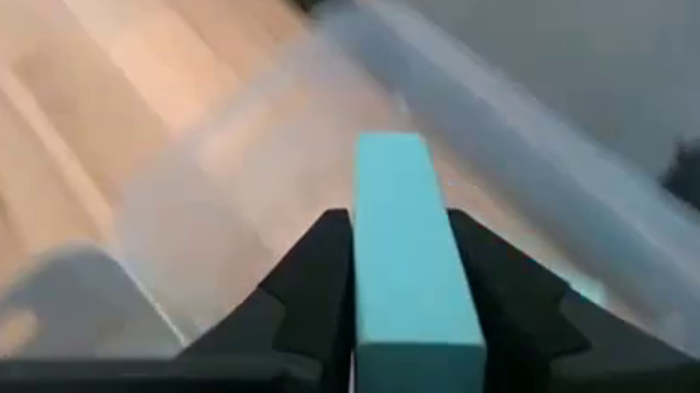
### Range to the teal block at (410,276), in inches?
About 3.1in

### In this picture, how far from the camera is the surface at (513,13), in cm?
About 129.5cm

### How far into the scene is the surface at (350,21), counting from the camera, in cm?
About 32.2cm

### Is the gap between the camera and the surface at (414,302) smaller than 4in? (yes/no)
Yes

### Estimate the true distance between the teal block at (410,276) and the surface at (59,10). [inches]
About 13.6in

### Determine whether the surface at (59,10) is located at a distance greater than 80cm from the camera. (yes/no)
No

